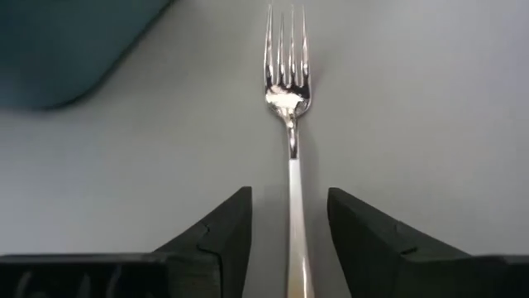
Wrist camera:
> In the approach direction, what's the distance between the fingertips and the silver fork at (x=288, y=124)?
30 mm
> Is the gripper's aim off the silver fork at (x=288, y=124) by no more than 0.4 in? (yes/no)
no
